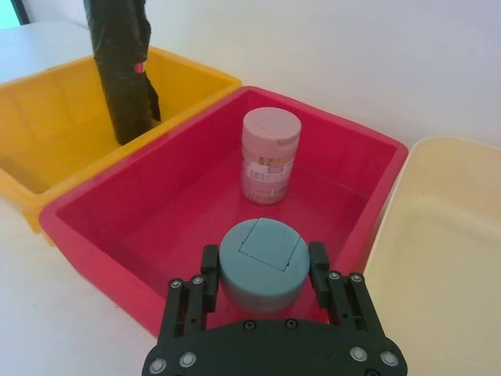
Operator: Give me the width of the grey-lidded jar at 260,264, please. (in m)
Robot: About 0.048 meters.
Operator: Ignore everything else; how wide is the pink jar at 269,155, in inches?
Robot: About 1.8 inches.
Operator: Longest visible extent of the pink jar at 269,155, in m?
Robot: About 0.089 meters.
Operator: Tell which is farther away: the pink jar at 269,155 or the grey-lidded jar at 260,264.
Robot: The pink jar.
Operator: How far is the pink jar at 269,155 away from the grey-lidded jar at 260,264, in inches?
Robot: About 4.4 inches.
